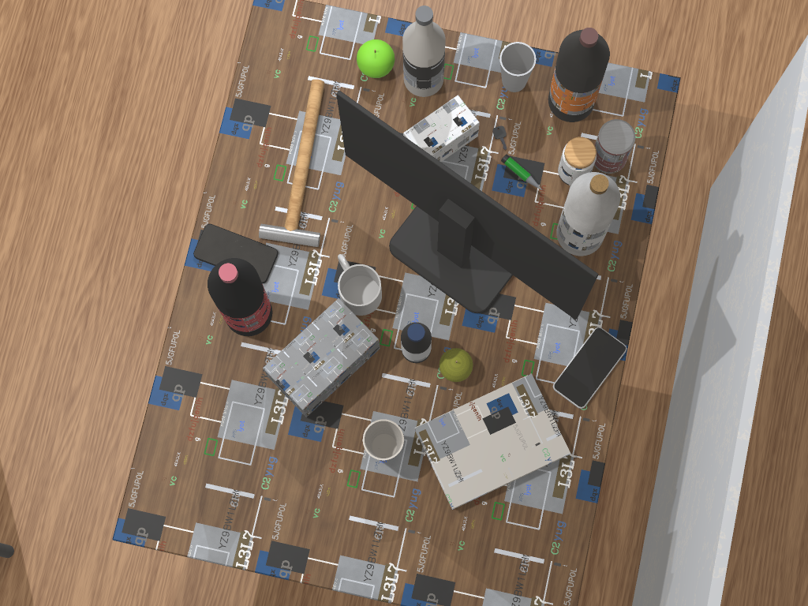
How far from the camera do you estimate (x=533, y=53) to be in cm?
279.1

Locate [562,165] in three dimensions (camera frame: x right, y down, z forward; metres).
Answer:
(0.287, -0.250, 2.786)

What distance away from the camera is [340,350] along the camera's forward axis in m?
2.695

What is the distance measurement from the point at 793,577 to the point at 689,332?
1.880 ft

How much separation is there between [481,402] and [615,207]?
0.431 m

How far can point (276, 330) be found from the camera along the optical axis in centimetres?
279.5

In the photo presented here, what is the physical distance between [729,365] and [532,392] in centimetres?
35.0

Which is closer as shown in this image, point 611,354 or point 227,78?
point 611,354

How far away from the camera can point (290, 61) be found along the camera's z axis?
2909 mm

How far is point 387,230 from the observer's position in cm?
283.4

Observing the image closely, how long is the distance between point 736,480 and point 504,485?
1.479ft

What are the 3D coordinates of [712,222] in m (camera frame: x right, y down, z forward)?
(0.671, -0.176, 3.342)

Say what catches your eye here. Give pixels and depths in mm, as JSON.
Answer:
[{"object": "bottle", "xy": [416, 342], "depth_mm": 2655}, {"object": "hammer", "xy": [300, 178], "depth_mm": 2831}]

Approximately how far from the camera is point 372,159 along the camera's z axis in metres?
2.672

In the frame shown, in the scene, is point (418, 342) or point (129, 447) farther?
point (129, 447)

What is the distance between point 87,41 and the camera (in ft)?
11.783

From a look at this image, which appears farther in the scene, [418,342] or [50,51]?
[50,51]

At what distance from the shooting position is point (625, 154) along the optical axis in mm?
2750
